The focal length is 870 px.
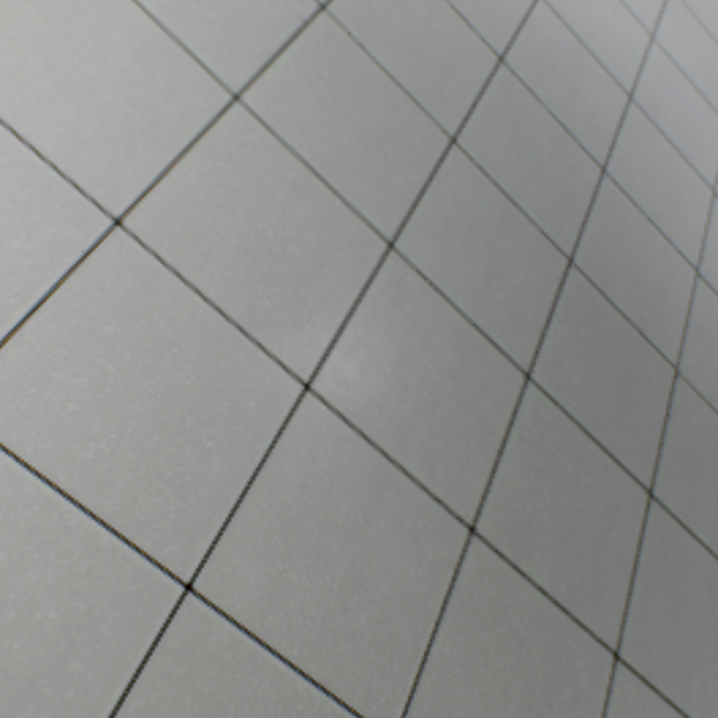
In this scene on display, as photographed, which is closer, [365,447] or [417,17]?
[365,447]

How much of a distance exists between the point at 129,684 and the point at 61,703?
0.36ft

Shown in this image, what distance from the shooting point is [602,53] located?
323 cm

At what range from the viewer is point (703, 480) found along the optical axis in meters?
2.57

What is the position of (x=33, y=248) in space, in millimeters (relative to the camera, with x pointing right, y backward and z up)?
(-585, -1555, 196)

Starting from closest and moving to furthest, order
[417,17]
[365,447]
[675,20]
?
[365,447] → [417,17] → [675,20]

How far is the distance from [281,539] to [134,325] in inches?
19.3

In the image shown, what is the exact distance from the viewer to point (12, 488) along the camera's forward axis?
1.38 m

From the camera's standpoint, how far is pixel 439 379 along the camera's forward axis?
2.06 m

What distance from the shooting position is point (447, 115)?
2.49m

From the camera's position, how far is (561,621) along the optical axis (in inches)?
78.9

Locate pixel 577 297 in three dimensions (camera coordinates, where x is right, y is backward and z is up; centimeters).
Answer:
(63, -254, 17)

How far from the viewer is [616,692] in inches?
79.7

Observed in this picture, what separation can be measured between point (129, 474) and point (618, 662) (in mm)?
1274

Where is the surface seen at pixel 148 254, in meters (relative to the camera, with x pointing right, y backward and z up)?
(-0.41, -1.70, 0.20)

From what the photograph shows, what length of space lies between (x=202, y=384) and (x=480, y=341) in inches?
32.1

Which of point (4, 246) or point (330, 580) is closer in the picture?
point (4, 246)

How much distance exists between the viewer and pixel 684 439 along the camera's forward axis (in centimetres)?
259

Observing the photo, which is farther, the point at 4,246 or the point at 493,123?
the point at 493,123

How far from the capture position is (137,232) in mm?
1702

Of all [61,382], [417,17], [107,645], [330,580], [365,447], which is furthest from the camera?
[417,17]

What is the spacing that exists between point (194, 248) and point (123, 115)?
32 centimetres

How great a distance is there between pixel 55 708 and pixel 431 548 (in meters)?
0.84
